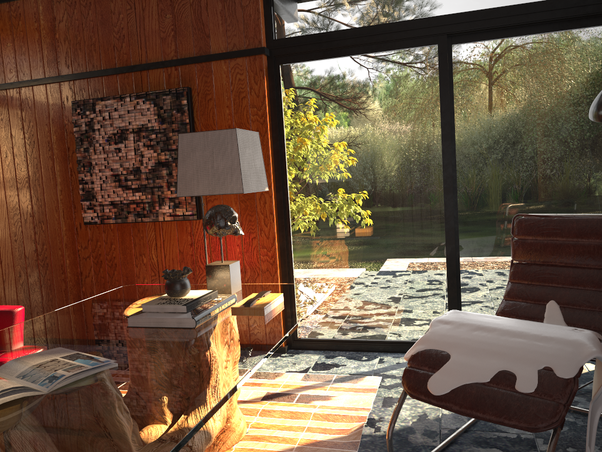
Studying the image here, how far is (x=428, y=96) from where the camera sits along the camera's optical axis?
123 inches

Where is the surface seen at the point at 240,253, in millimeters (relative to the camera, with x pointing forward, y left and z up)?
(3468, 405, -182)

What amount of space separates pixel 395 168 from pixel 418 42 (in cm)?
75

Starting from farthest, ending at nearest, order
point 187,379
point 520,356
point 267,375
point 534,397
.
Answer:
point 267,375
point 520,356
point 534,397
point 187,379

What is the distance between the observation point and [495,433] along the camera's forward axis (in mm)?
2236

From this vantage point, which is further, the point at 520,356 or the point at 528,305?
the point at 528,305

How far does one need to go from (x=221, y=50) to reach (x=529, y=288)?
2315 millimetres

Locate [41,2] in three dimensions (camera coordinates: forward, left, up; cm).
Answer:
(369, 183, 158)

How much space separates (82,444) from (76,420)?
13cm

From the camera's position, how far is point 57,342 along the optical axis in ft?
5.85

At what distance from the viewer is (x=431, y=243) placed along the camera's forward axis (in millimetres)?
3198

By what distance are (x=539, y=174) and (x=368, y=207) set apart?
3.33ft

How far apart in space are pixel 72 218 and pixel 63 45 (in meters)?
1.22

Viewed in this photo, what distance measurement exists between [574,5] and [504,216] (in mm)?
1207

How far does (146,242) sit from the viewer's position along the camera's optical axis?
144 inches

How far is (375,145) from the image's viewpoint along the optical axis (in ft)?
10.6

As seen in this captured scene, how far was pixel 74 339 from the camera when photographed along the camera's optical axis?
1.81 m

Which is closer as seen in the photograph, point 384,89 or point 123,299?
point 123,299

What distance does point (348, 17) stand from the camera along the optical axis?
10.5ft

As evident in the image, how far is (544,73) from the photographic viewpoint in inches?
117

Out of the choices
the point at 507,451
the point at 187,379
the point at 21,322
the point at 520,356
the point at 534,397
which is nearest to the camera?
the point at 187,379

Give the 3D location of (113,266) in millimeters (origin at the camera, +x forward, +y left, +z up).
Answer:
(3751, 1347, -294)

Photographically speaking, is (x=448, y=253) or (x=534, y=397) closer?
(x=534, y=397)
